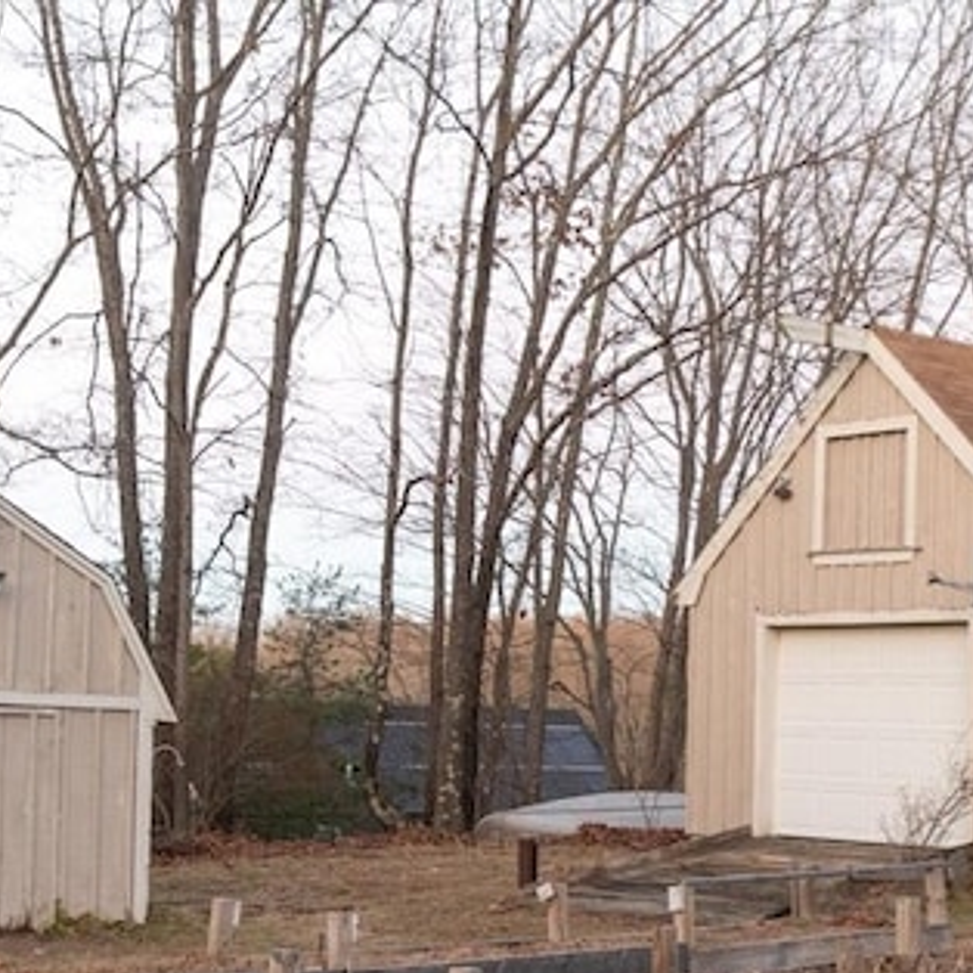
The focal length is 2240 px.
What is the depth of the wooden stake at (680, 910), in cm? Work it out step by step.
Opposite edges: (681, 882), (682, 945)
Real size ≈ 35.7 cm
Size in pixels = √((682 - 681)² + (945 - 882)²) = 63 px
Distance = focal length × real size / size in pixels = 2240 × 35.7 / 63 = 1269.3 cm
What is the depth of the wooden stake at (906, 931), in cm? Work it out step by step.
Opposite edges: (908, 895), (908, 960)
Real size ≈ 34.7 cm
Size in pixels = 960 - 895 = 65 px
Distance = focal length × real size / size in pixels = 2240 × 34.7 / 65 = 1195.8 cm
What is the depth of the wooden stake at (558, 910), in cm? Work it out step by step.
Opposite edges: (554, 881), (561, 945)
Real size ≈ 38.9 cm
Size in pixels = √((561 - 554)² + (945 - 881)²) = 64 px
Distance = focal length × real size / size in pixels = 2240 × 38.9 / 64 = 1361.5 cm
